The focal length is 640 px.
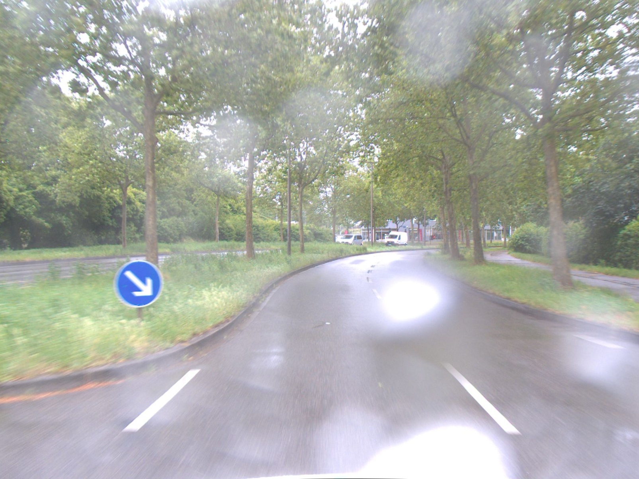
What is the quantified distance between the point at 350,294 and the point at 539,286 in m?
5.12

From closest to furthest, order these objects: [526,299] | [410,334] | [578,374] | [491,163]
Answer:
[578,374] < [410,334] < [526,299] < [491,163]

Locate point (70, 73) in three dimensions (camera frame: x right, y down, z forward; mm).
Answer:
(-7451, -4738, 19639)

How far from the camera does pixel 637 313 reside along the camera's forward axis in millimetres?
11918

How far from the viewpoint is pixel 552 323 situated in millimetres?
12811

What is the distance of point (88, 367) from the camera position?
8.40 m

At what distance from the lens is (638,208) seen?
36.0 metres

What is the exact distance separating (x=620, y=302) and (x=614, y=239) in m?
26.0

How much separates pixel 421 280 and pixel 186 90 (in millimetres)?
11126

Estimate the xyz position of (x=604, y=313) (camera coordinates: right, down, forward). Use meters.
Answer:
(5.73, 1.41, 12.72)

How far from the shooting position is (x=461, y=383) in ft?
22.8

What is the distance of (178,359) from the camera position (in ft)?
28.1

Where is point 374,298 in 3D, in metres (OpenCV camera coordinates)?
(1.41, 1.44, 16.54)

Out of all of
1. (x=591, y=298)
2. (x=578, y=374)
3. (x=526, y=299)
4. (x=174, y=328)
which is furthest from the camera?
(x=526, y=299)

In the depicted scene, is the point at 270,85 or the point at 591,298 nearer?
the point at 591,298

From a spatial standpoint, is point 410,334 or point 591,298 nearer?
point 410,334

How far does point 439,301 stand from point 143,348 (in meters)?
9.67

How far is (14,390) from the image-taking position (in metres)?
6.38

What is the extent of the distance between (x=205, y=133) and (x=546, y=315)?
81.8 ft

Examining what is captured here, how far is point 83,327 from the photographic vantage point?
26.2 feet

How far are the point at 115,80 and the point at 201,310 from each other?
36.5 ft

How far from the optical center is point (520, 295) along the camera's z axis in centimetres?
1575

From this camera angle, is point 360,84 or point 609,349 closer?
point 609,349
